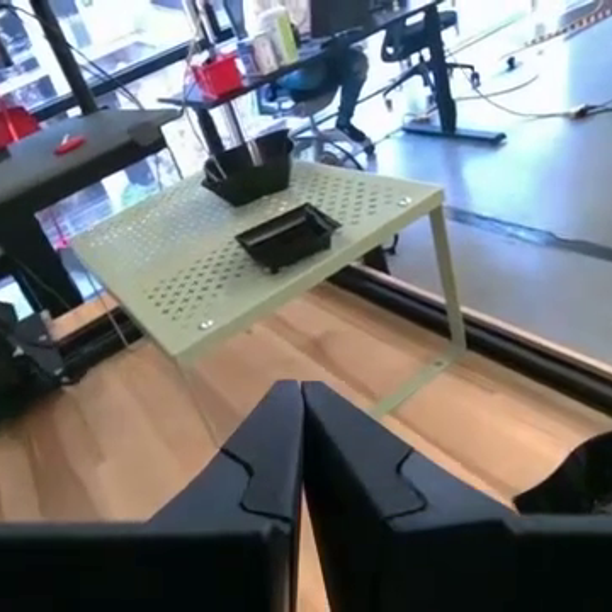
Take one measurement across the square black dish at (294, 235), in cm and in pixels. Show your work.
Actual span ≈ 6.0 cm
Edges: (251, 256), (330, 219)
Span in pixels = √((330 − 251)² + (256 − 219)²) = 87 px
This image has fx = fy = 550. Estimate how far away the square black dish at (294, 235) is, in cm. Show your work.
Depth = focal length × actual span ÷ span in pixels = 550 × 6.0 ÷ 87 = 37.9 cm
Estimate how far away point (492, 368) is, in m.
0.442
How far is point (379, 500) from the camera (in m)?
0.062
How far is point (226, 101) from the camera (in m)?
2.226
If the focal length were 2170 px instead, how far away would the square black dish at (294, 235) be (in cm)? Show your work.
Depth = focal length × actual span ÷ span in pixels = 2170 × 6.0 ÷ 87 = 149.7 cm
